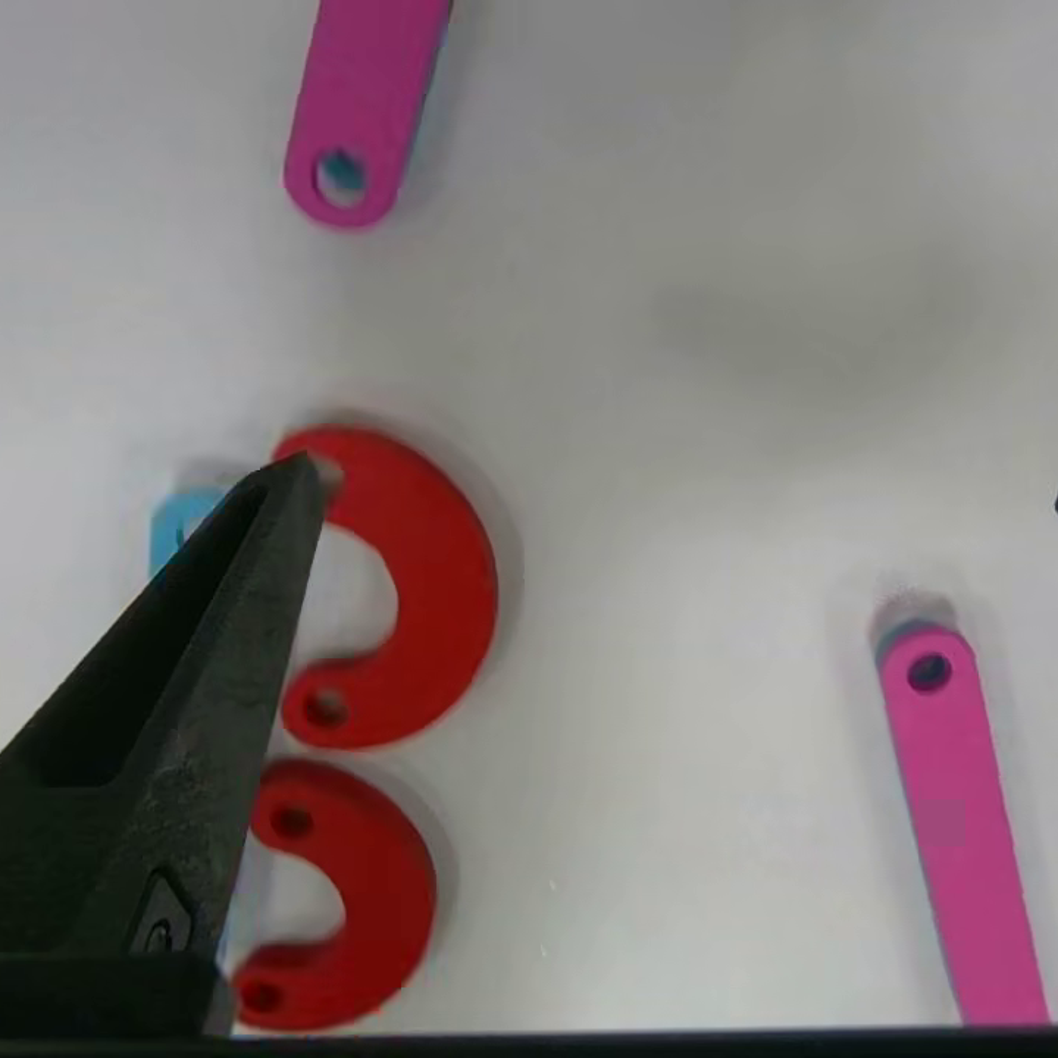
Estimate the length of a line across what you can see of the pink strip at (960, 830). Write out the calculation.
Actual size ≈ 2.1 cm
Edges: (917, 840), (1007, 820)
Size in the image = √((1007 - 917)² + (840 - 820)²) = 92 px
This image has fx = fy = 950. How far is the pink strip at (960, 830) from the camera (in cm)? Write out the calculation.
Distance = focal length × actual size / size in the image = 950 × 2.1 / 92 = 21.7 cm
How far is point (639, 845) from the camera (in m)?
0.221
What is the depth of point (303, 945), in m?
0.226
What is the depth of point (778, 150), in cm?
18.0
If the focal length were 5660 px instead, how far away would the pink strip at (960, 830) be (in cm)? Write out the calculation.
Distance = focal length × actual size / size in the image = 5660 × 2.1 / 92 = 129.2 cm
